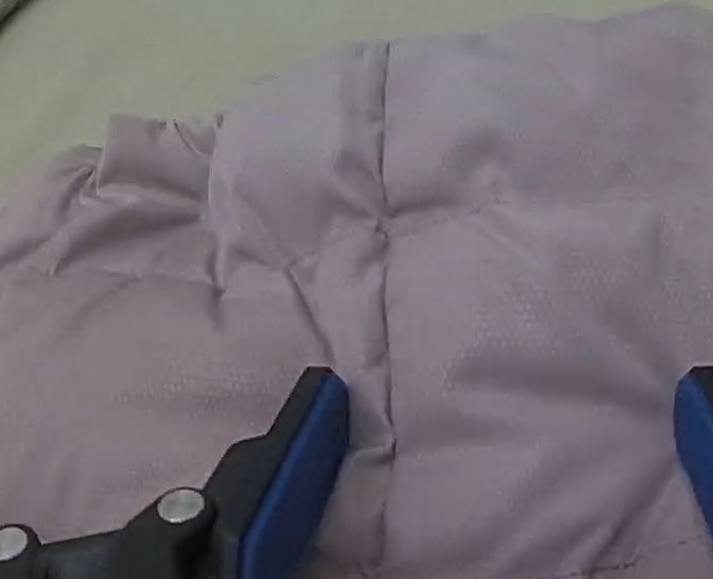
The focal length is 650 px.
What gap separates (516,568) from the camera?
106 mm

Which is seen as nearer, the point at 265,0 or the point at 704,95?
the point at 704,95

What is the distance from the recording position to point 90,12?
1.672ft

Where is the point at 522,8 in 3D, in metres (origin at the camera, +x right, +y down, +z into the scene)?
(0.071, -0.125, 0.262)

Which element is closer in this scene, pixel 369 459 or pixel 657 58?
pixel 369 459

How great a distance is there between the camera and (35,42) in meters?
0.543

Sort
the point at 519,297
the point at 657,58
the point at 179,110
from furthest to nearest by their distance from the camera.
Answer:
1. the point at 179,110
2. the point at 657,58
3. the point at 519,297

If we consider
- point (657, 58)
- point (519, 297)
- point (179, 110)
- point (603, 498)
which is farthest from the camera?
point (179, 110)

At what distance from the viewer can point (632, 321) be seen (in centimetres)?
11.8

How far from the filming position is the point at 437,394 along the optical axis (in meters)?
0.126

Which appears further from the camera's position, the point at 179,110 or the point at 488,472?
the point at 179,110

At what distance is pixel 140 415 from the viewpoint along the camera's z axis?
0.491 feet

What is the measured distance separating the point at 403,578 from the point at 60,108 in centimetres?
42.4

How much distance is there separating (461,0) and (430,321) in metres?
0.211

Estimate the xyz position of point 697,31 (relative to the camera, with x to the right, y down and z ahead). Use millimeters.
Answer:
(92, -71, 149)

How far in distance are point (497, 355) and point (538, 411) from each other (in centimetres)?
1.4

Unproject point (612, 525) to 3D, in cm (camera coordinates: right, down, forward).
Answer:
(4.3, 4.3, 10.4)

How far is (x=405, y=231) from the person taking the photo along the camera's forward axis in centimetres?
15.1

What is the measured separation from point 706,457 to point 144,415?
0.121 metres

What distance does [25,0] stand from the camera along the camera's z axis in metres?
0.652

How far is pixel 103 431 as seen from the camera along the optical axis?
151 millimetres

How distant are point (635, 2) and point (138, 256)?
0.716ft
